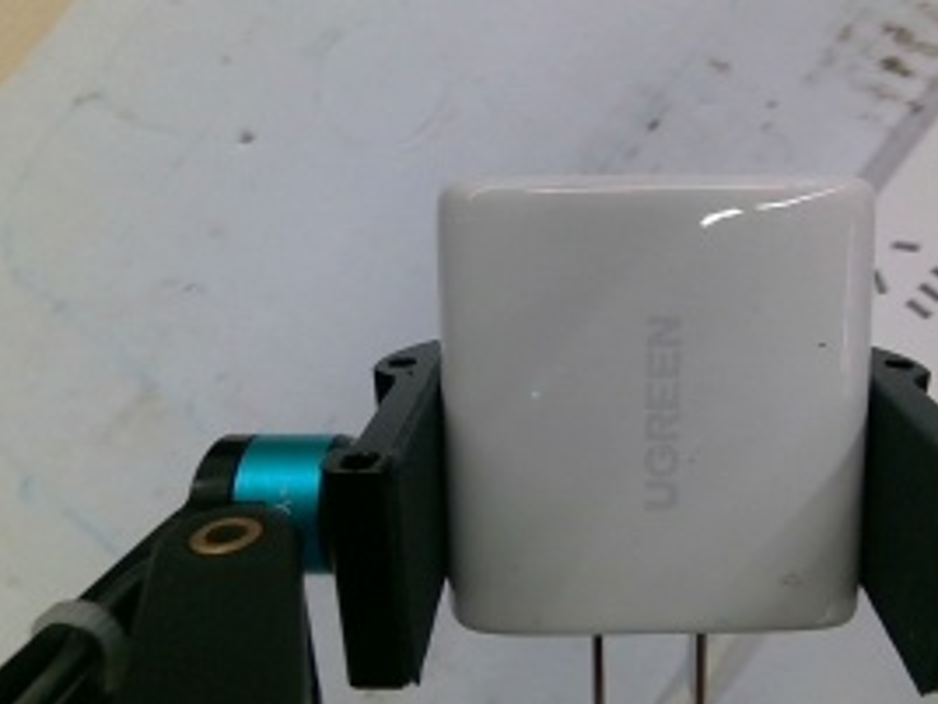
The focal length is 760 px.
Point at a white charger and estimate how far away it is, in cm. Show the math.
Pixel: (652, 299)
Edge pixels: (656, 180), (656, 632)
Size in the image = 632 - 180 = 452 px
Real size: about 5.5 cm
Distance from the camera = focal length * real size / size in the image = 760 * 5.5 / 452 = 9.2 cm
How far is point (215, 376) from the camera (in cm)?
26.3
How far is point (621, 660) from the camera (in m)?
0.243
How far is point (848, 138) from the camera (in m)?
0.259
